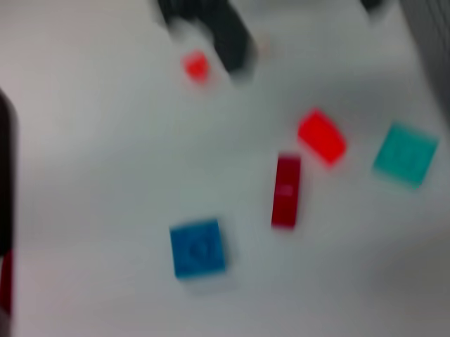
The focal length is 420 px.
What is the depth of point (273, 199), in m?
0.27
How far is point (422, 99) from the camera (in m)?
0.29
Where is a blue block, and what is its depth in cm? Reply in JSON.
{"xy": [198, 247], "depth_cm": 25.5}
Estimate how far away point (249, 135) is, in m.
0.29
